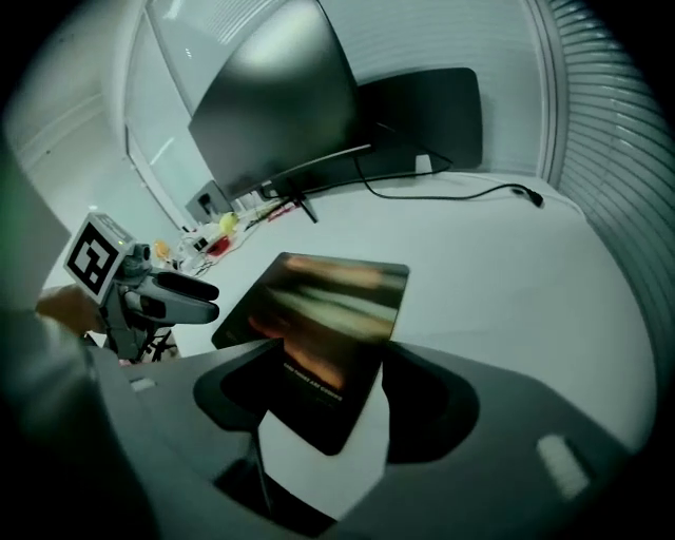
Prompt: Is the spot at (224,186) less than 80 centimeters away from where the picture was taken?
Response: yes

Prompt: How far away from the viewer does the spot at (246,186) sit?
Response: 46.6 centimeters

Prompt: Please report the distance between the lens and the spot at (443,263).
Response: 16.1 centimeters

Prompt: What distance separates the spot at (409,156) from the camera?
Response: 32.1 centimeters

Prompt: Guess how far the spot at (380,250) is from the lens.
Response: 21.2 centimeters

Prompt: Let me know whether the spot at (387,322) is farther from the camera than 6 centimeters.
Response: yes

